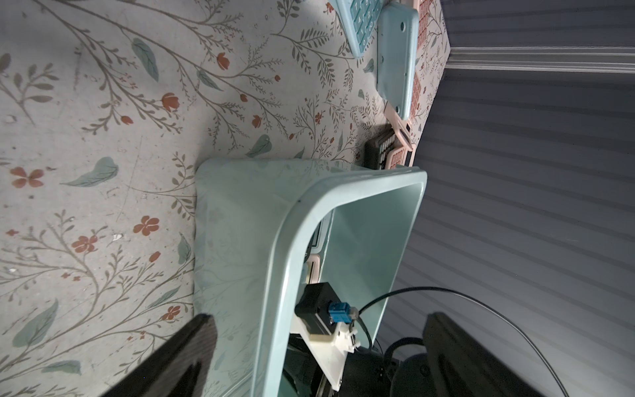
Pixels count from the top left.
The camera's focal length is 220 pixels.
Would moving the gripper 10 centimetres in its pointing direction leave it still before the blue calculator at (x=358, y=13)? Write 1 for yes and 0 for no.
1
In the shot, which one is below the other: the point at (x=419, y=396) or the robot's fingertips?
the point at (x=419, y=396)
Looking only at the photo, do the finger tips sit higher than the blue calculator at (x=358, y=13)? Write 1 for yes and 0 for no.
0
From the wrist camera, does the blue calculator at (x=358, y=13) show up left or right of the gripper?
right
